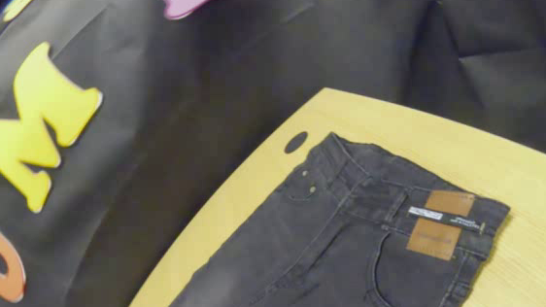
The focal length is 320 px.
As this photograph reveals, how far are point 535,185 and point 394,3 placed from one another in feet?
1.99

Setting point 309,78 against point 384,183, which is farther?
point 309,78

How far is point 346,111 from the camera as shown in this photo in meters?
0.55

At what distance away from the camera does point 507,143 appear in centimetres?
24.8

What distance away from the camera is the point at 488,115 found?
0.77 m

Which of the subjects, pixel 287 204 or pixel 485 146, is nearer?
pixel 485 146

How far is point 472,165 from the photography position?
0.854 feet

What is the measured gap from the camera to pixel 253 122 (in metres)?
0.68

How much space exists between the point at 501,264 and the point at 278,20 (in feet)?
2.10

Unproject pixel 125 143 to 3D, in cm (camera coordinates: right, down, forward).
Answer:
(-32.1, -4.5, 61.4)

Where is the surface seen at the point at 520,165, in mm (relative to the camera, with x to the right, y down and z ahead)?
(223, 0, 220)

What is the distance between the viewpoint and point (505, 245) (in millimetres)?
179

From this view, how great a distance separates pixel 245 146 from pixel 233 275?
1.144ft

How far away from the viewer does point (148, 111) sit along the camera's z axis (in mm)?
609

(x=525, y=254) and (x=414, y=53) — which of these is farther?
(x=414, y=53)

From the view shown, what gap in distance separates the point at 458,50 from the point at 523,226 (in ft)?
2.29

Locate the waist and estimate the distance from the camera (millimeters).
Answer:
[405, 185], 294 millimeters

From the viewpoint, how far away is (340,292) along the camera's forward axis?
0.842ft
